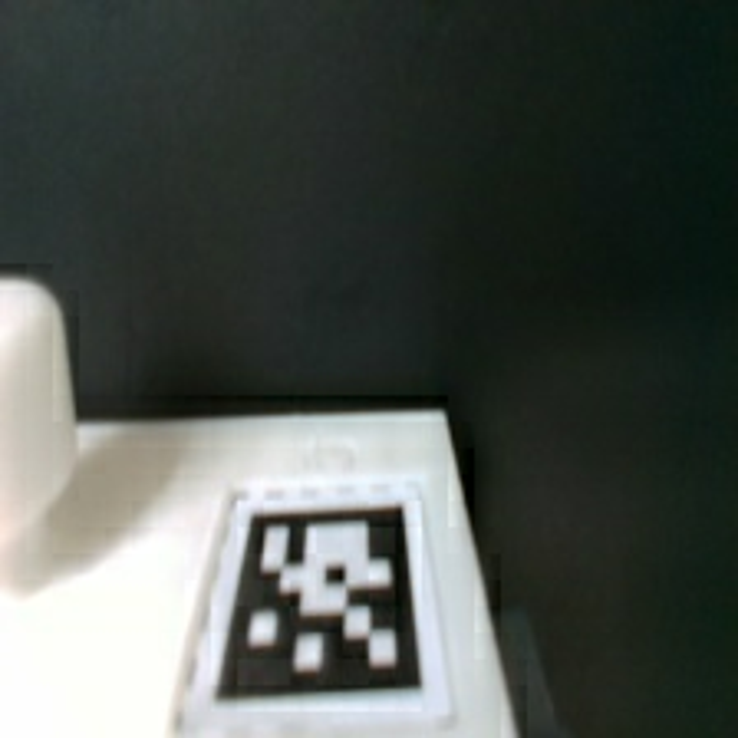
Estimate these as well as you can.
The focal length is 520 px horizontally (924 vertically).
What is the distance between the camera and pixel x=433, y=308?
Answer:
13.3 cm
